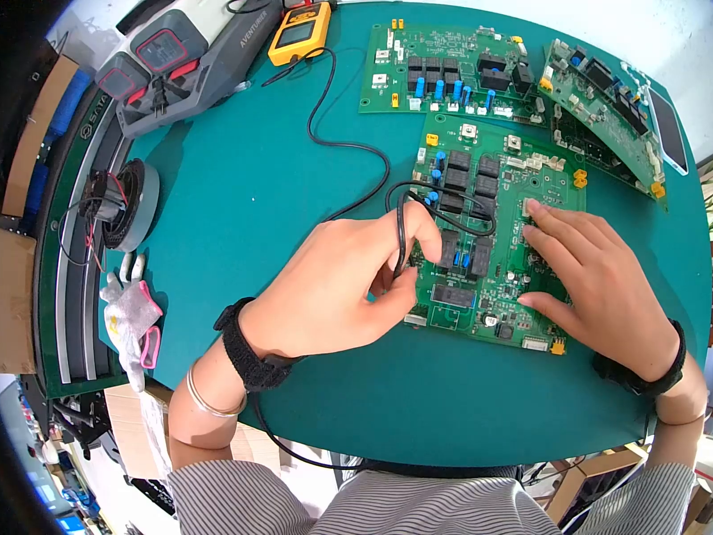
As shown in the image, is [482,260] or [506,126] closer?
[482,260]

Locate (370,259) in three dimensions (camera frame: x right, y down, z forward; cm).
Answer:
(0.7, -0.4, 14.3)

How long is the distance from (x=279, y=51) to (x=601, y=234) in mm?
396

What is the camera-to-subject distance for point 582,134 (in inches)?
7.54

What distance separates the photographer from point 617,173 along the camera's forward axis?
18.2 centimetres

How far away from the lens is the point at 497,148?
0.216m

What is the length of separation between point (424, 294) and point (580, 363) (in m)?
0.162

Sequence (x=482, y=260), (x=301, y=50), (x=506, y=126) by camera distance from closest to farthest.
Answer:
(x=482, y=260), (x=506, y=126), (x=301, y=50)

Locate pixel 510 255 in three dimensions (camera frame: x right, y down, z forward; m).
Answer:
(0.129, -0.010, 0.205)

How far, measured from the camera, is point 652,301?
10.8 cm

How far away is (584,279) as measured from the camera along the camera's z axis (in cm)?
13.4

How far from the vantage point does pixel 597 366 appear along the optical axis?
16.2cm

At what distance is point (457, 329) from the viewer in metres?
0.201

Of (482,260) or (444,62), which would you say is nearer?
(482,260)

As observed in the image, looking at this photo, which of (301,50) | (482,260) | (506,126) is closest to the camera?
(482,260)

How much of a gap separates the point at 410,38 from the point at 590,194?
0.923 ft

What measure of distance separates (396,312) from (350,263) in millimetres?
45

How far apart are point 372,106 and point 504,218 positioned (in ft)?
0.569

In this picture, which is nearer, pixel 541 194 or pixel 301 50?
pixel 541 194

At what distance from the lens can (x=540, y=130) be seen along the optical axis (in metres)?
0.211

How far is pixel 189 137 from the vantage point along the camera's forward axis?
0.305 metres

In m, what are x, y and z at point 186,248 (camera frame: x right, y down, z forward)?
(-0.202, -0.023, 0.276)

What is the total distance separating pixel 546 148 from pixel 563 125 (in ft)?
0.152
